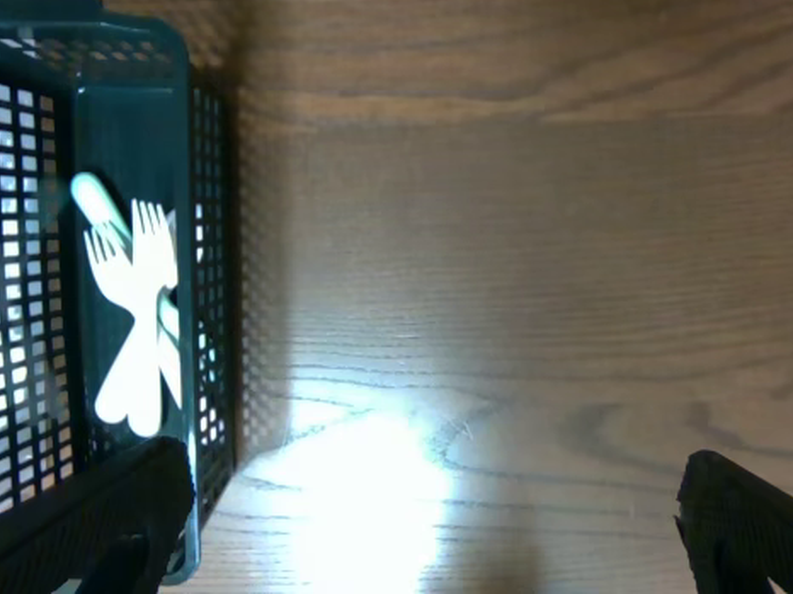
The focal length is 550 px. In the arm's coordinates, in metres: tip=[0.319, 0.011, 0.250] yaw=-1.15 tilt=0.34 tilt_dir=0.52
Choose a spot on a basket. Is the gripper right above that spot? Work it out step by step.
Basket: at (70, 92)
Going straight down, the gripper lands at: (446, 302)
Offset right in the picture ~ -0.235 m
Offset up in the picture ~ 0.130 m
Picture right, in the arm's axes = (cos(yaw), sin(yaw)) = (cos(-1.15), sin(-1.15)) = (0.408, -0.913)
Picture up, in the arm's axes = (-sin(yaw), cos(yaw)) = (0.913, 0.408)
Move = offset right * picture right + offset up * picture up = -0.235 * (0.408, -0.913) + 0.130 * (0.913, 0.408) = (0.023, 0.268) m
Target = tip + move = (0.319, 0.011) + (0.023, 0.268) = (0.342, 0.279) m
Length of the move = sqrt(0.023**2 + 0.268**2) = 0.269 m
Lined up (within 0.02 m)? 0.269 >= 0.02, so no
